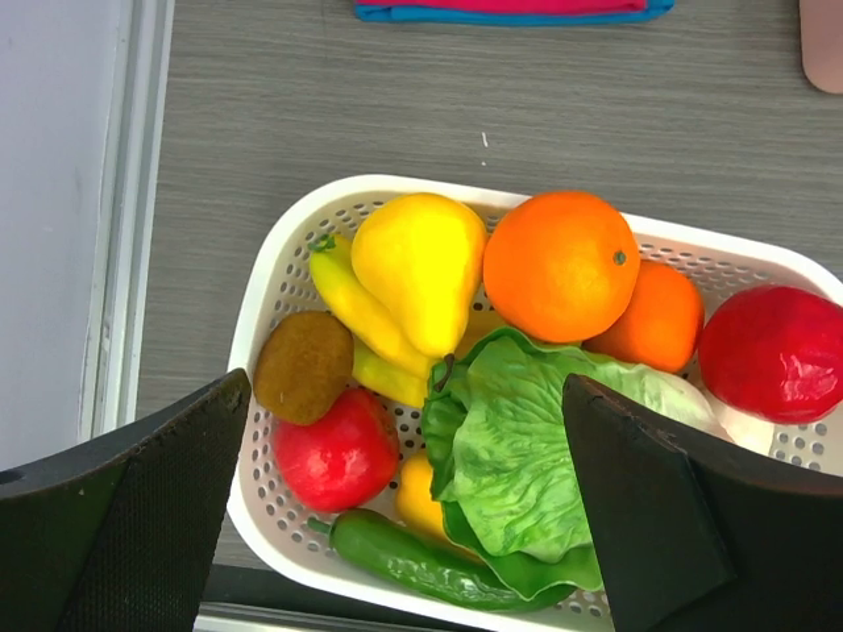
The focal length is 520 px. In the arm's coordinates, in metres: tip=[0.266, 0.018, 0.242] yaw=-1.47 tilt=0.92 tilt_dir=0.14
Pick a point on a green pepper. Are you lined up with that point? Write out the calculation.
Green pepper: pixel (422, 561)
Spot straight below the gripper: (426, 361)
Error right in the picture ≈ -0.002 m
Error up in the picture ≈ -0.112 m
Picture right, in the arm's axes = (cos(yaw), sin(yaw)) = (cos(-1.47), sin(-1.47)) = (0.101, -0.995)
Picture up, in the arm's axes = (-sin(yaw), cos(yaw)) = (0.995, 0.101)
Move = error right × picture right + error up × picture up = -0.002 × (0.101, -0.995) + (-0.112) × (0.995, 0.101) = (-0.112, -0.009) m
Goal = tip + move = (0.266, 0.018) + (-0.112, -0.009) = (0.154, 0.009) m
Length of the move = √((-0.112)² + (-0.009)²) = 0.112 m
Lined up (within 0.02 m)? 0.112 ≥ 0.02, so no
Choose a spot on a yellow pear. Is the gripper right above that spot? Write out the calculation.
Yellow pear: pixel (420, 263)
Spot straight below the gripper: (426, 361)
Error right in the picture ≈ -0.001 m
Error up in the picture ≈ 0.048 m
Picture right, in the arm's axes = (cos(yaw), sin(yaw)) = (cos(-1.47), sin(-1.47)) = (0.101, -0.995)
Picture up, in the arm's axes = (-sin(yaw), cos(yaw)) = (0.995, 0.101)
Move = error right × picture right + error up × picture up = -0.001 × (0.101, -0.995) + 0.048 × (0.995, 0.101) = (0.048, 0.006) m
Goal = tip + move = (0.266, 0.018) + (0.048, 0.006) = (0.314, 0.024) m
Length of the move = √(0.048² + 0.006²) = 0.048 m
Lined up (within 0.02 m)? 0.048 ≥ 0.02, so no
